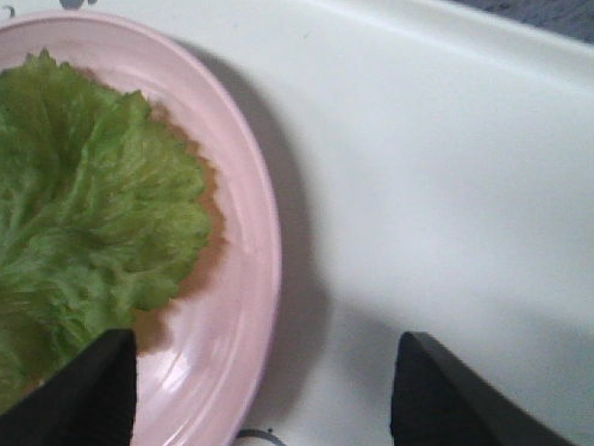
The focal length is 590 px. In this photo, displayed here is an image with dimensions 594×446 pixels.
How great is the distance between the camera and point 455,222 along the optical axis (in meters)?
0.197

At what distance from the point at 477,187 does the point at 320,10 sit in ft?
0.293

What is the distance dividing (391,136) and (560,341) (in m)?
0.085

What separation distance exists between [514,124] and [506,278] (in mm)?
51

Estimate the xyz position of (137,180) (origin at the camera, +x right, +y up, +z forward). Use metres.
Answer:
(-0.058, 0.016, 0.213)

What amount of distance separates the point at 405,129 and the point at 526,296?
68mm

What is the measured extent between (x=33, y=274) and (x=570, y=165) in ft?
0.606

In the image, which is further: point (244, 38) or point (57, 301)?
point (244, 38)

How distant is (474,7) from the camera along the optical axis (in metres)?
0.213

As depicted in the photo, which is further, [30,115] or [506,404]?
[30,115]

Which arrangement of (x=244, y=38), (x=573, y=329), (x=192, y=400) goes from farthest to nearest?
(x=244, y=38) > (x=192, y=400) > (x=573, y=329)

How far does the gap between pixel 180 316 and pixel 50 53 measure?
0.121 metres

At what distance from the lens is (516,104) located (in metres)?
0.199

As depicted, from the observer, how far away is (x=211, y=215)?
211mm

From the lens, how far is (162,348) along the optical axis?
0.212 meters

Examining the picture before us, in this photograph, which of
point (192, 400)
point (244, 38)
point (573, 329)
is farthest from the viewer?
point (244, 38)

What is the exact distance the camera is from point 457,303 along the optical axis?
0.629 feet

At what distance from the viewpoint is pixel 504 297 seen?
189 mm

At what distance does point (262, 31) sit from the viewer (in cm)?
22.9

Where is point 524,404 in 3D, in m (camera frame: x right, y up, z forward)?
(0.068, -0.055, 0.181)

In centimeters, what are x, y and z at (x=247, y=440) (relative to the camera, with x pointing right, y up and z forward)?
(-1.7, -7.4, 19.8)

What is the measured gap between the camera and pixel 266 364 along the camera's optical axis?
18.3cm
